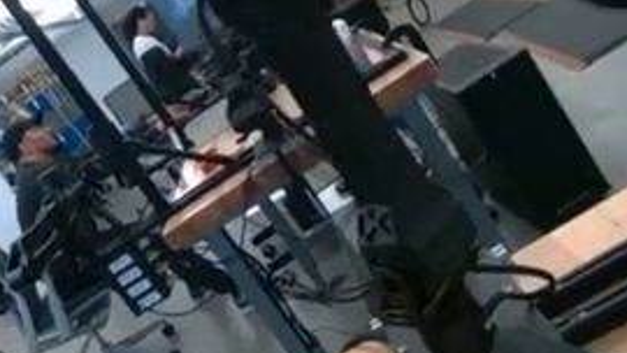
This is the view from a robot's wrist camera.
Find the distance between the point at (477, 170) and the camera. Answer in m. That's 2.65m.
depth from camera for the point at (107, 133)
Answer in m. It's 2.07m away.
Distance of the point at (579, 103) from the lens? Answer in m. 3.38m.
Could you estimate how far the point at (263, 154) is from the camera? Answer in m. It's roughly 1.93m from the lens.
What's the as-the-crow-flies distance from the point at (107, 133) to the point at (286, 251)? Answer in m. Straight line: 1.23m.
